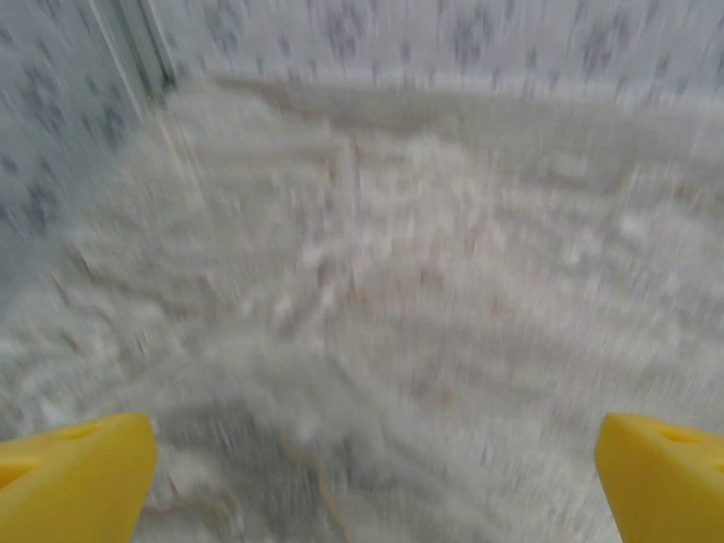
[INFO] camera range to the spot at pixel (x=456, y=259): 27 cm
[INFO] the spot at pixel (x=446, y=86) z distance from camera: 41 cm
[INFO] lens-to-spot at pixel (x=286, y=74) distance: 43 cm
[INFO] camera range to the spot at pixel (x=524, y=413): 21 cm
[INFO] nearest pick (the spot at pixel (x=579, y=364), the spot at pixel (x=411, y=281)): the spot at pixel (x=579, y=364)
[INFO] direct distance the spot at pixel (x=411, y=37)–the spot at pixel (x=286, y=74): 12 cm
